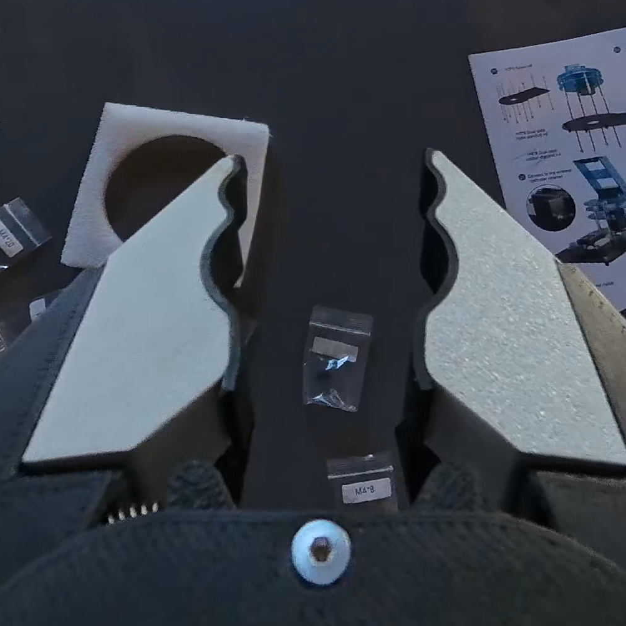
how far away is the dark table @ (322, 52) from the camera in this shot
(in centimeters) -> I'd estimate 35.6 centimeters.
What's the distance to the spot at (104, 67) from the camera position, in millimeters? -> Depth: 354 millimeters.
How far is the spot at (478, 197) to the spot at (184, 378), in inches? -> That's roughly 2.8 inches.
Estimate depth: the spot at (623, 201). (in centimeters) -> Roughly 34.3 centimeters.
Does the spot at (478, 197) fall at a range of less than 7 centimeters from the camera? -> Nope.
